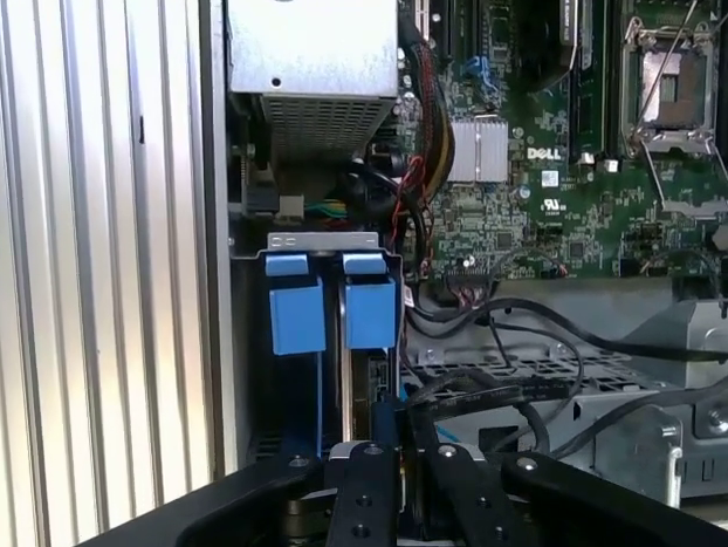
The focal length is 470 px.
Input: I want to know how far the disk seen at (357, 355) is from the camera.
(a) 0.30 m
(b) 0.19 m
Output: (b)
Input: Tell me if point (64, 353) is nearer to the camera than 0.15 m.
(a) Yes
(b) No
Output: (b)
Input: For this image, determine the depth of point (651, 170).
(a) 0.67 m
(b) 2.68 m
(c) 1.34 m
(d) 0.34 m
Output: (d)
